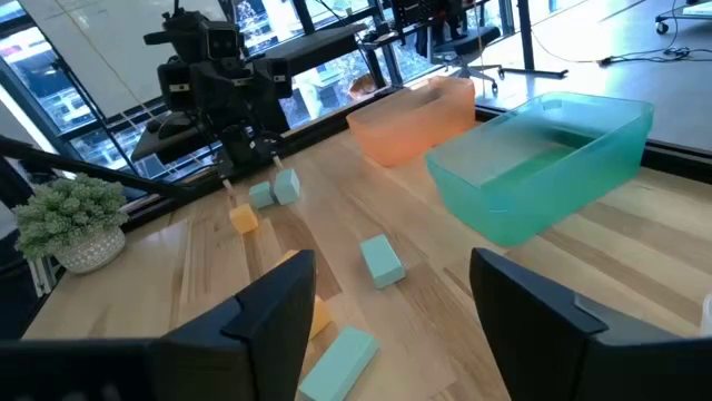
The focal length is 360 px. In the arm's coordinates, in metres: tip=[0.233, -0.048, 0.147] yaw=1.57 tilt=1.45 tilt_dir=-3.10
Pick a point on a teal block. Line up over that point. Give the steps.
Teal block: pixel (329, 380)
Spot straight below the gripper: below the image
Gap right in the image ≈ -0.087 m
Gap up in the image ≈ 0.081 m
Image right, in the arm's axes = (cos(yaw), sin(yaw)) = (cos(1.57), sin(1.57)) = (0.001, 1.000)
Image up, in the arm's axes = (-sin(yaw), cos(yaw)) = (-1.000, 0.001)
Move = gap right * image right + gap up * image up = -0.087 * (0.001, 1.000) + 0.081 * (-1.000, 0.001) = (-0.081, -0.087) m
New position = tip + move = (0.233, -0.048) + (-0.081, -0.087) = (0.152, -0.135) m
Length of the move = sqrt((-0.081)^2 + (-0.087)^2) = 0.119 m
Already lined up (within 0.02 m)? 0.119 >= 0.02, so no
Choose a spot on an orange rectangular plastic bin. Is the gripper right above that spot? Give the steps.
Orange rectangular plastic bin: pixel (414, 120)
Spot straight below the gripper: below the image
Gap right in the image ≈ 0.035 m
Gap up in the image ≈ 0.430 m
Image right, in the arm's axes = (cos(yaw), sin(yaw)) = (cos(1.57), sin(1.57)) = (0.001, 1.000)
Image up, in the arm's axes = (-sin(yaw), cos(yaw)) = (-1.000, 0.001)
Move = gap right * image right + gap up * image up = 0.035 * (0.001, 1.000) + 0.430 * (-1.000, 0.001) = (-0.430, 0.035) m
New position = tip + move = (0.233, -0.048) + (-0.430, 0.035) = (-0.197, -0.013) m
Length of the move = sqrt((-0.430)^2 + 0.035^2) = 0.431 m
Lined up (within 0.02 m)? 0.431 >= 0.02, so no
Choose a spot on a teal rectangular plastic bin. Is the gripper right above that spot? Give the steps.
Teal rectangular plastic bin: pixel (501, 195)
Spot straight below the gripper: below the image
Gap right in the image ≈ 0.076 m
Gap up in the image ≈ 0.178 m
Image right, in the arm's axes = (cos(yaw), sin(yaw)) = (cos(1.57), sin(1.57)) = (0.001, 1.000)
Image up, in the arm's axes = (-sin(yaw), cos(yaw)) = (-1.000, 0.001)
Move = gap right * image right + gap up * image up = 0.076 * (0.001, 1.000) + 0.178 * (-1.000, 0.001) = (-0.178, 0.076) m
New position = tip + move = (0.233, -0.048) + (-0.178, 0.076) = (0.055, 0.028) m
Length of the move = sqrt((-0.178)^2 + 0.076^2) = 0.194 m
Lined up (within 0.02 m)? 0.194 >= 0.02, so no
